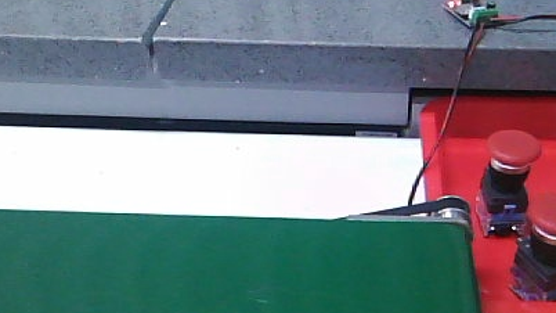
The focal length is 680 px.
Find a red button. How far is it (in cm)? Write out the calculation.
Position in the image: (512, 147)
Opposite edges: (488, 148), (540, 148)
Apparent span = 540 − 488 = 52 px
Real span ≈ 3.4 cm
Distance = focal length × real span ÷ apparent span = 680 × 3.4 ÷ 52 = 44.5 cm
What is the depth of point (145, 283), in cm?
38.9
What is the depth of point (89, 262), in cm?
40.2
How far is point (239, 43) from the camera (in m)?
0.560
